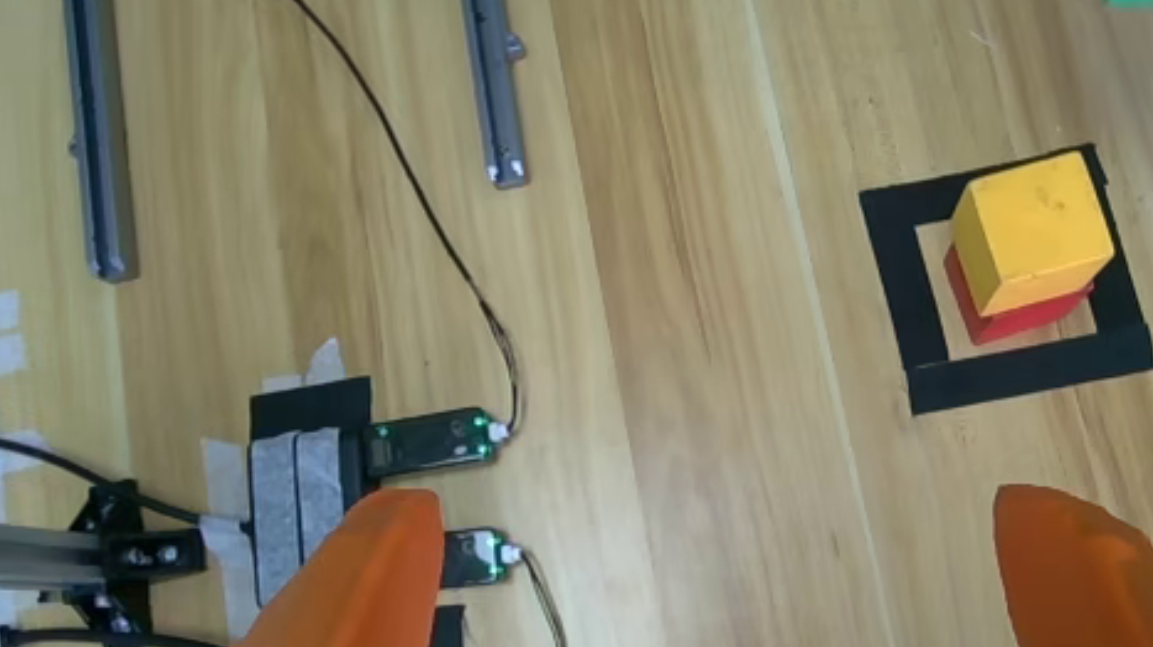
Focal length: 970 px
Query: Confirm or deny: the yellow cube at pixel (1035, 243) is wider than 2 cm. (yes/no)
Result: Yes
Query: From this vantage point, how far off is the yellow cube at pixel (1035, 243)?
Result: 331 mm
